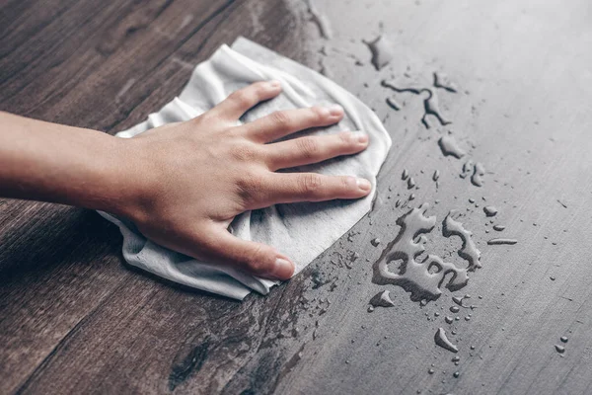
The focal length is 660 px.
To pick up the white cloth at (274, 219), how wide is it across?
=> 0.165 meters.
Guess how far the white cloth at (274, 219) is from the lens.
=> 0.428 meters.
